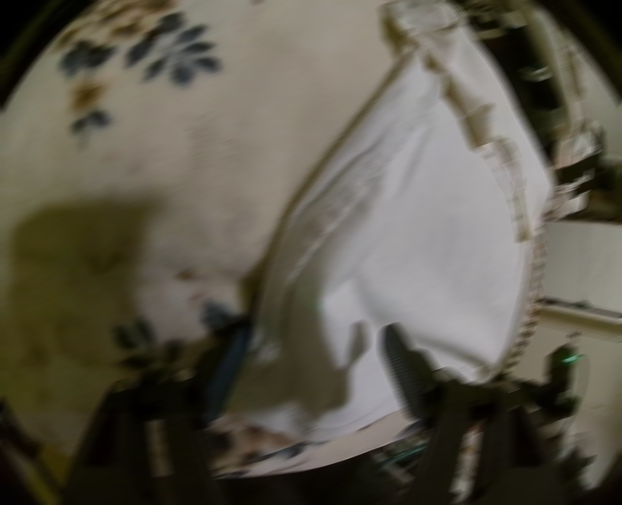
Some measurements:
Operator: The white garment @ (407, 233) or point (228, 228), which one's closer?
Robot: point (228, 228)
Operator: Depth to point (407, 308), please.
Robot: 144 mm
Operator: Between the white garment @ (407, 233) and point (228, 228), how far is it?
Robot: 99 mm
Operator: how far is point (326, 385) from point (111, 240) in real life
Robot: 124 mm
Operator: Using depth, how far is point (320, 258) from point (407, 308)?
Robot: 80 mm
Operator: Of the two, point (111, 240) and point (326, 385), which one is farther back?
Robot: point (326, 385)
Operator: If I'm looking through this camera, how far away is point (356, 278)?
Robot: 121 mm
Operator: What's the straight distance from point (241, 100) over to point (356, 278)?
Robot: 100 mm
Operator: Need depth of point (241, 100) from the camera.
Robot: 75 mm
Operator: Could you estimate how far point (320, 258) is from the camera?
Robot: 102 mm
